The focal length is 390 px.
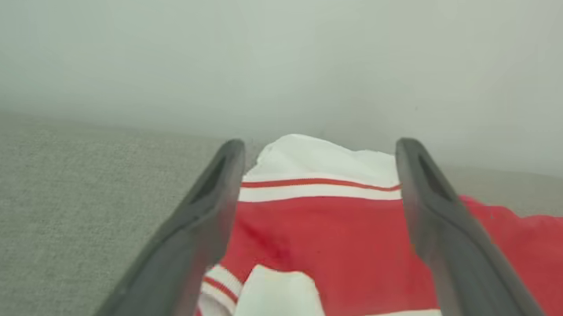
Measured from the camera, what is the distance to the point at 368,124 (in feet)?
1.660

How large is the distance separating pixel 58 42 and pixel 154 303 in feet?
1.399

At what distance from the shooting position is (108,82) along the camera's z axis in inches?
17.27

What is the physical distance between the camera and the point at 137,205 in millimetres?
225

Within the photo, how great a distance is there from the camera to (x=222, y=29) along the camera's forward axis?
0.415 meters

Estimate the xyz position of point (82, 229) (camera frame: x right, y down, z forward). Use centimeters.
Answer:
(-10.1, 3.6, 20.4)

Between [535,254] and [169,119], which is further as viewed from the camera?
[169,119]

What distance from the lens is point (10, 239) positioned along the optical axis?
0.191 metres

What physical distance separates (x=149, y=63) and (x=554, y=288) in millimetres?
428

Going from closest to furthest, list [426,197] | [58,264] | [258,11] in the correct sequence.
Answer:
[426,197] < [58,264] < [258,11]

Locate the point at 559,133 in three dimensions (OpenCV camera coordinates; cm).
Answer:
(43.3, -3.7, 54.6)

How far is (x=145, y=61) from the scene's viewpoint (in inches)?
16.85

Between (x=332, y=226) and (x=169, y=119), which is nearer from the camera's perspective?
(x=332, y=226)

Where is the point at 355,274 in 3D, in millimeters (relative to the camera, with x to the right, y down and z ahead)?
(43, 67, 218)

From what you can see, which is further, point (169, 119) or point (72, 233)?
point (169, 119)

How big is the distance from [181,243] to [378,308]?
15.9 centimetres

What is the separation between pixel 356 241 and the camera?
236 mm

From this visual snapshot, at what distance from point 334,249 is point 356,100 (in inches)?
11.47

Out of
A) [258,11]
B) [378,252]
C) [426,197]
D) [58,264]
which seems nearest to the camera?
[426,197]

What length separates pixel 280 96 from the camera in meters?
0.469

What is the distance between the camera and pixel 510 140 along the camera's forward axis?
546mm

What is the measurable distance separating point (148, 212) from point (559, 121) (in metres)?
0.593

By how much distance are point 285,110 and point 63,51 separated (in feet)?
0.825
